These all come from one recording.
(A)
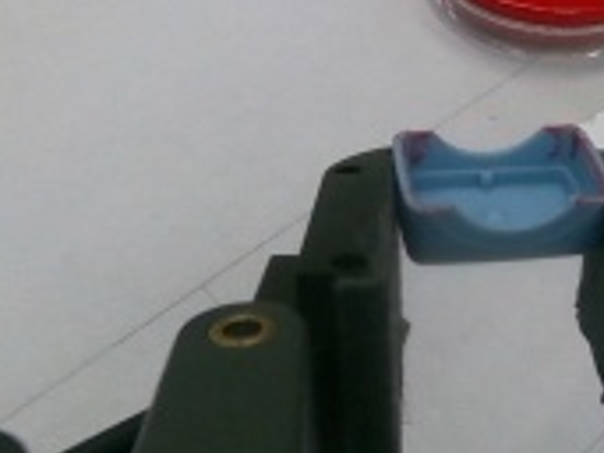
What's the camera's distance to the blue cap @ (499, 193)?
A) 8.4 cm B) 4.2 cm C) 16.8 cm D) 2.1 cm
A)
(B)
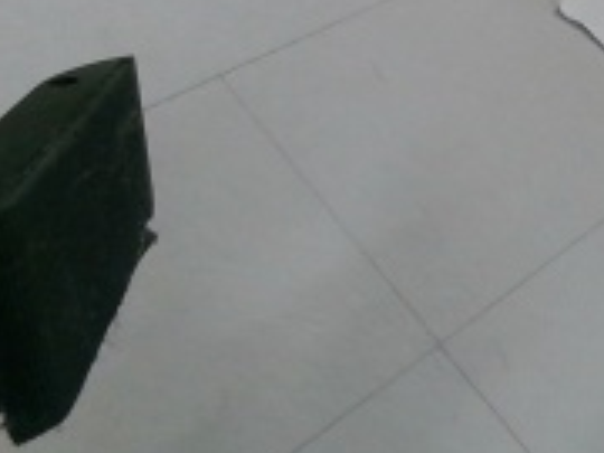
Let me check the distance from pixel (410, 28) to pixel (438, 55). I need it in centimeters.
1.3 cm.
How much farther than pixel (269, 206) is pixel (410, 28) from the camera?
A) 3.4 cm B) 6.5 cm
A)
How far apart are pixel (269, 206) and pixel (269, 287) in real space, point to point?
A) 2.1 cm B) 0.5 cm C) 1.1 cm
A)
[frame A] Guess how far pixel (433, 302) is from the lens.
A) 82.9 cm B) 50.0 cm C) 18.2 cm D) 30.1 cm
C)
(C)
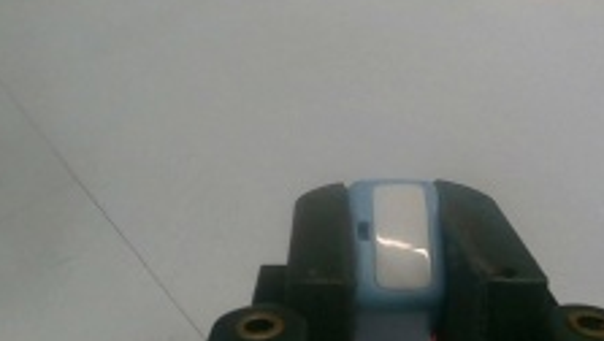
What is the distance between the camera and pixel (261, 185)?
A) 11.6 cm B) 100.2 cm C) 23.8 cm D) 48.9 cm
C)
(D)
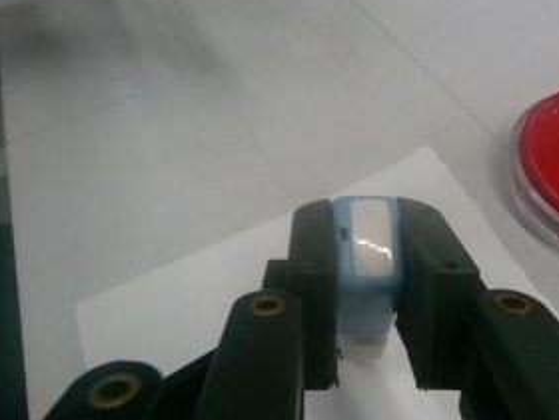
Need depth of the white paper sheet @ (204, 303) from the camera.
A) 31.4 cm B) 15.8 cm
B)
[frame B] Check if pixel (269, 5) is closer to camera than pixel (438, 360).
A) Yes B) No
B)
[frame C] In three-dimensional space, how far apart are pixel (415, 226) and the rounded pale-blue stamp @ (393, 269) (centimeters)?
0.8 cm.
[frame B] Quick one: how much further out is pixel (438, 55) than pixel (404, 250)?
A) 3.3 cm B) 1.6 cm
A)
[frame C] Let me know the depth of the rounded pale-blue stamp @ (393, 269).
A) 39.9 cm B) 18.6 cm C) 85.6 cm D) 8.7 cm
D)
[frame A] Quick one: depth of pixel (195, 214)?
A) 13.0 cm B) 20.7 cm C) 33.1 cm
B)
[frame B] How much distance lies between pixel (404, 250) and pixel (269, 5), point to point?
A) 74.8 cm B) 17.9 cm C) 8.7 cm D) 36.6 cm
C)
